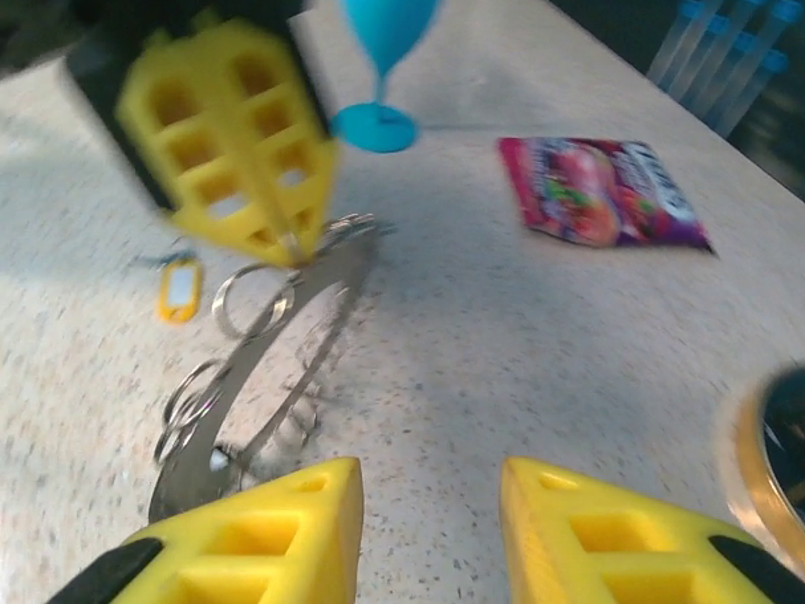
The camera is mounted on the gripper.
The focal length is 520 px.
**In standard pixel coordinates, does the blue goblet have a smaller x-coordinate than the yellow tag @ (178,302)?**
no

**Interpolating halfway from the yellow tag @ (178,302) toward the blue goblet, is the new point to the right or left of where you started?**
right

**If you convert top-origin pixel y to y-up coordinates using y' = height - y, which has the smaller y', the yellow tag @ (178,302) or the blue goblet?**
the yellow tag

